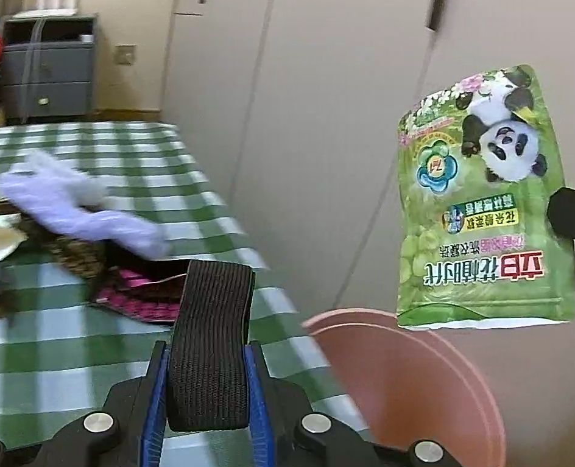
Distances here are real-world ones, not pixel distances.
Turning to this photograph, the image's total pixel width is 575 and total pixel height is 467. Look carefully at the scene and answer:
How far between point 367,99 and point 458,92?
0.34 m

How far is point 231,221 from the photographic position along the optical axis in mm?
401

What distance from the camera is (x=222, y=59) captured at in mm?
925

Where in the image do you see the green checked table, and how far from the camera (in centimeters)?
[63,410], 17.0 centimeters

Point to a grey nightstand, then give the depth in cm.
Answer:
(48, 66), 95.3 cm

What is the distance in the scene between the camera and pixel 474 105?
0.17 metres

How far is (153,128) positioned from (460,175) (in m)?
0.56

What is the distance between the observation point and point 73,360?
0.660 feet

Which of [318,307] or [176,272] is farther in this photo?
[318,307]

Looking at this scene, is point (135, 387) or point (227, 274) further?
point (227, 274)

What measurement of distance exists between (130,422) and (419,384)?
1.302ft

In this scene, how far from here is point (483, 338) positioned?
357mm

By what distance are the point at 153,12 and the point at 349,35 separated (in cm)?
121.6

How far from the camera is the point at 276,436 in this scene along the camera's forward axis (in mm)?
76

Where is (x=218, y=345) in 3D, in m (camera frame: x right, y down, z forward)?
(-0.022, 0.036, 0.116)

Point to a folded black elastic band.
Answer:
(212, 343)

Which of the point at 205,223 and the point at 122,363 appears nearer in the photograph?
the point at 122,363

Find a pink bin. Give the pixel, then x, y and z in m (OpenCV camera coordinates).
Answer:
[410,385], at (0.152, 0.173, 0.401)

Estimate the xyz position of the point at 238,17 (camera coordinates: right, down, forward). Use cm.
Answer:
(-9.6, -53.8, 81.7)

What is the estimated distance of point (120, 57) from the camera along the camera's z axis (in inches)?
53.42

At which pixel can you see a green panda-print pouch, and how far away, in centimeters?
(486, 203), 16.6 centimeters

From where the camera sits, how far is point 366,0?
46.4 centimetres
